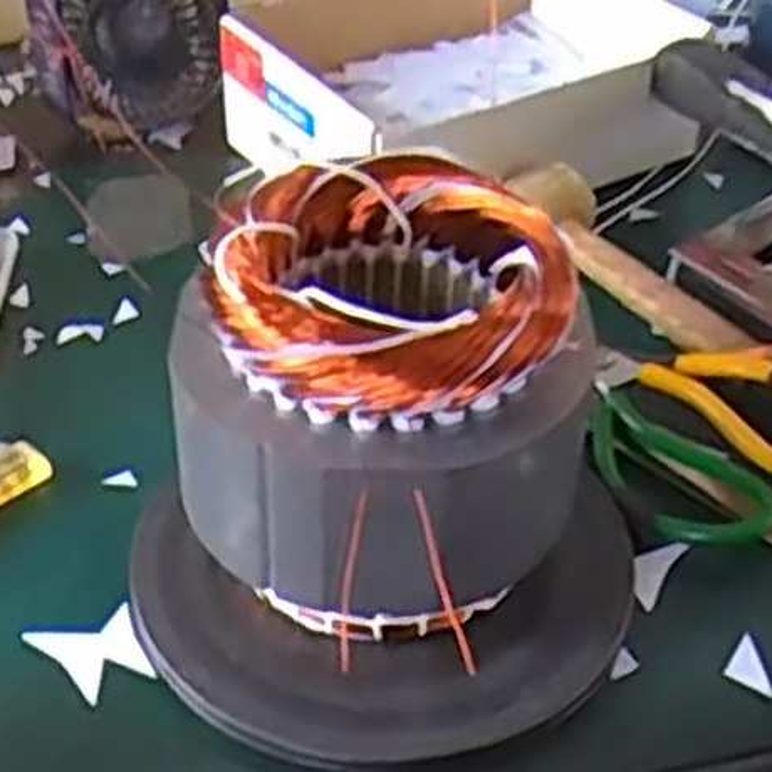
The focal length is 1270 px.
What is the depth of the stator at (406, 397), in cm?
46.9
